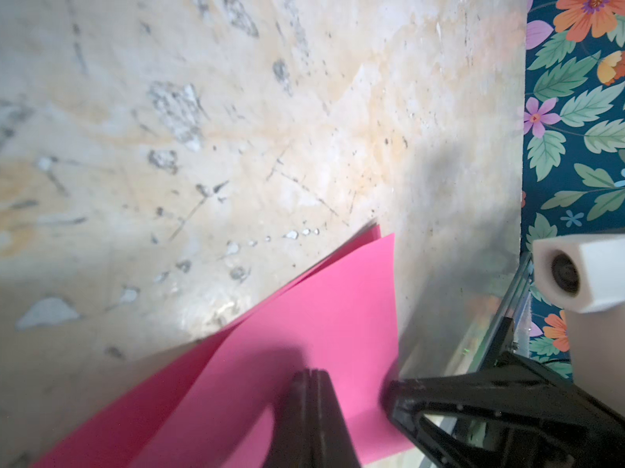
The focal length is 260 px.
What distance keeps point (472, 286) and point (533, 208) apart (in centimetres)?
38.3

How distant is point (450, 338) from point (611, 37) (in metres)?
0.518

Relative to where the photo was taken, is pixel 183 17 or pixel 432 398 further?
pixel 432 398

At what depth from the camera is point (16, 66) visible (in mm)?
47

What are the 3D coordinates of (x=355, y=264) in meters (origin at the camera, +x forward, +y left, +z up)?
(0.114, -0.019, -0.012)

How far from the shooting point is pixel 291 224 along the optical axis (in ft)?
0.301

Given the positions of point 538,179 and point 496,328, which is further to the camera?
point 538,179

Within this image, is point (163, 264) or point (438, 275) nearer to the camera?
point (163, 264)

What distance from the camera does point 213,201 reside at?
73 mm

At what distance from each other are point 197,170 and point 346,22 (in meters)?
0.087

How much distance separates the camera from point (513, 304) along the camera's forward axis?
14.83 inches

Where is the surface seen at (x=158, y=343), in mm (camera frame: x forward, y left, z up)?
(65, 38, -26)

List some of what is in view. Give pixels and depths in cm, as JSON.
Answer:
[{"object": "table", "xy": [196, 121], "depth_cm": 6.9}]

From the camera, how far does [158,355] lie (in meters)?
0.065

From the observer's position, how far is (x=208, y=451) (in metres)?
0.072

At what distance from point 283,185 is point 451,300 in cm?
18.0

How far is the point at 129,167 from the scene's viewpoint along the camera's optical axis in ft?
0.195

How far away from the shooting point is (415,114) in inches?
5.91
